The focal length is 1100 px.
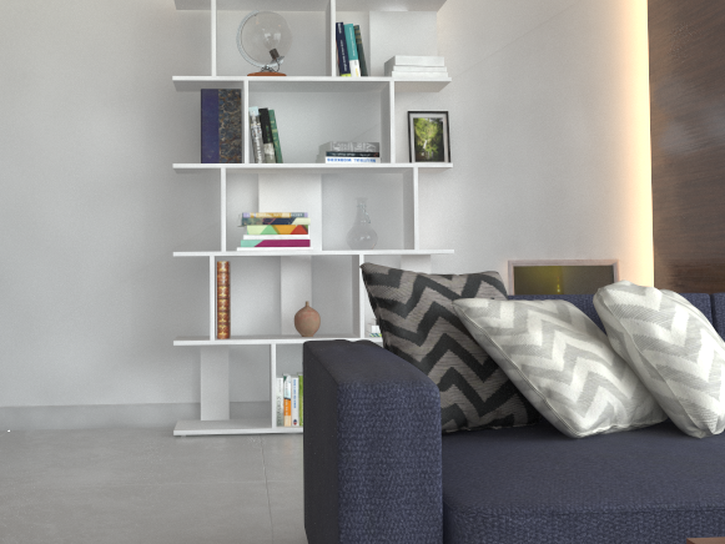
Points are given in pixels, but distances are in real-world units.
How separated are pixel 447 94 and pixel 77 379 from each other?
2.03 metres

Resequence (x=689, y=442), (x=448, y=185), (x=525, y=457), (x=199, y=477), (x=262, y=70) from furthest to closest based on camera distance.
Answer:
1. (x=448, y=185)
2. (x=262, y=70)
3. (x=199, y=477)
4. (x=689, y=442)
5. (x=525, y=457)

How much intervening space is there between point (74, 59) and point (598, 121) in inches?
91.8

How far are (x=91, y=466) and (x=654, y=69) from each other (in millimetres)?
2857

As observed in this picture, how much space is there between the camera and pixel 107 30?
4701 mm

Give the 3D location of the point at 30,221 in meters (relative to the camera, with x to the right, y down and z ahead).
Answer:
(-1.42, -0.22, 4.67)

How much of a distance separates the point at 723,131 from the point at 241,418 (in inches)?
90.0

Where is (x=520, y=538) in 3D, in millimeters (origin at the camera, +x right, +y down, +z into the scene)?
(252, 424, 1795)

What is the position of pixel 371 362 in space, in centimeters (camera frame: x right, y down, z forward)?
(2, 17, 205)

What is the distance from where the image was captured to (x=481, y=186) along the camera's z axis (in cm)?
489

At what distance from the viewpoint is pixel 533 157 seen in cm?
492

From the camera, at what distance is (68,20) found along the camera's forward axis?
4683mm

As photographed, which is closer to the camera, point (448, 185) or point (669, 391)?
point (669, 391)

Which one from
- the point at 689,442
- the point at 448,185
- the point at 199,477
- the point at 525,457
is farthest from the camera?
the point at 448,185

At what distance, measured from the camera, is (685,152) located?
4476mm

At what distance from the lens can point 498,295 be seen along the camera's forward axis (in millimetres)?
2652

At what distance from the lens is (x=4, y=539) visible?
282 centimetres

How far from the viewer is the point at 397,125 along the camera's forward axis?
15.9 ft

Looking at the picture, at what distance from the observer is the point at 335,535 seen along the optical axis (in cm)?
188

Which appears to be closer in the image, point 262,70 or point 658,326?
point 658,326

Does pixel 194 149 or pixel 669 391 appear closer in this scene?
pixel 669 391

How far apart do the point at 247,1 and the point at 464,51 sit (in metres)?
1.00

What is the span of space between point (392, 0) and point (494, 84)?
0.62 meters
